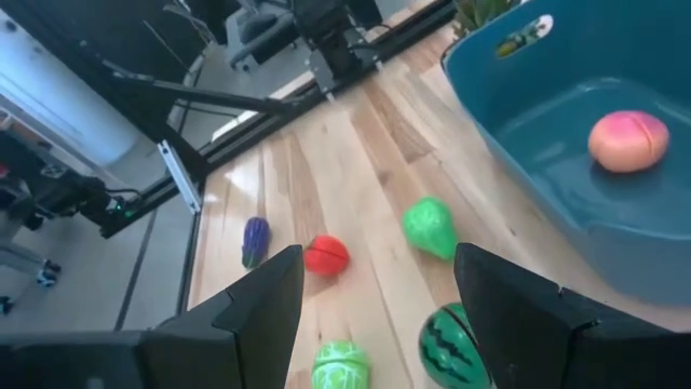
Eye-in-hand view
Depth of the surface at <255, 286> from the viewer? No need to be exact. Spell it out.
Answer: Seventy-six millimetres
Assess if the surface at <502, 338> is at a larger distance from the camera than the surface at <507, 97>.
Answer: No
Out of the surface at <43, 59> and the surface at <462, 145>, which is closer in?
Answer: The surface at <462, 145>
Along the viewing direction, how far away is the surface at <498, 86>? No need to be exact. Spell it out.
Answer: Three hundred seventy-one millimetres
camera to the surface at <486, 222> distance pls
No need to be exact. Spell it out.
Answer: Three hundred forty-two millimetres
